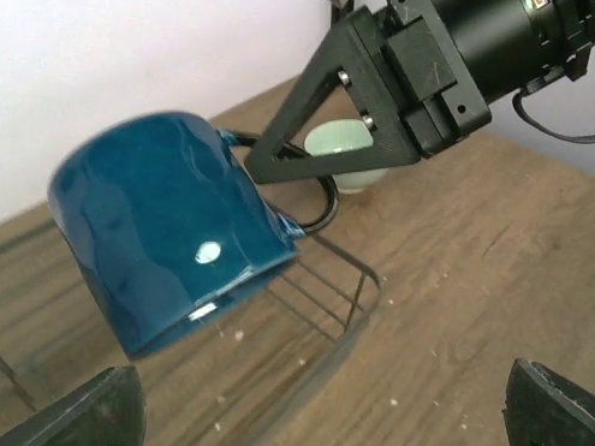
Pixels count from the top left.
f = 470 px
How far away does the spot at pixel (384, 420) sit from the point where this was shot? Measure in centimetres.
37.9 cm
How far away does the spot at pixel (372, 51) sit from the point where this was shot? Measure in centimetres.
19.4 cm
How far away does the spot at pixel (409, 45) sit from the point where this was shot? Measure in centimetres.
17.1 cm
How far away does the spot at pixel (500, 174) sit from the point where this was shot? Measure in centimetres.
60.9 cm
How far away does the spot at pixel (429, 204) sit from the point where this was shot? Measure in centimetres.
56.9 cm
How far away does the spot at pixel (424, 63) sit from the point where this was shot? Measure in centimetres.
17.1 cm
